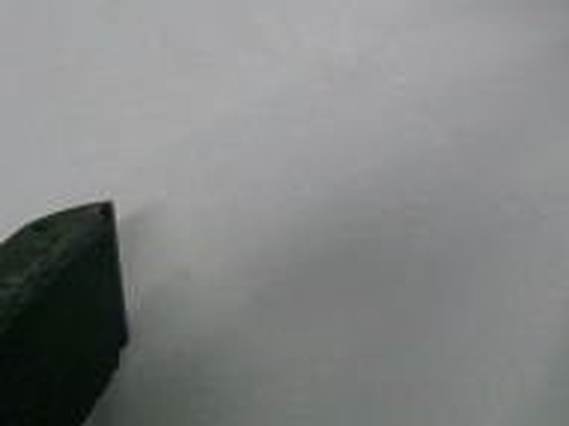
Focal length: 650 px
measured depth of point <403, 93> = 12 cm
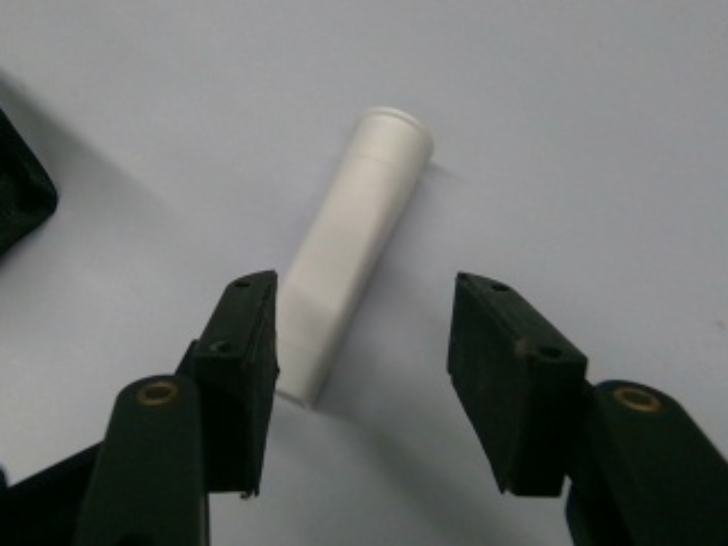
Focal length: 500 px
measured depth of the white tube located at <349, 258> = 13 cm
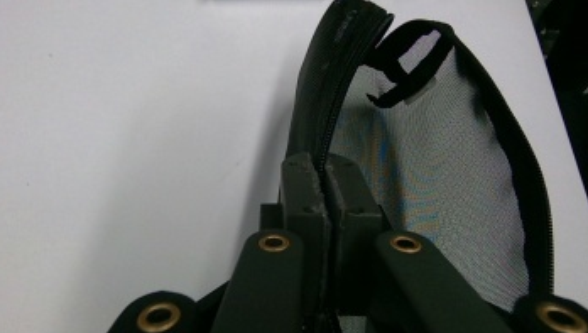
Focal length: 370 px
measured depth of point <36, 137> = 20 cm
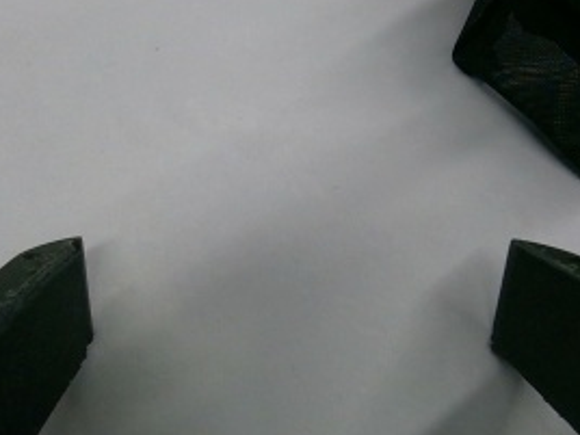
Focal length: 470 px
measured depth of point <252, 117> = 13 cm
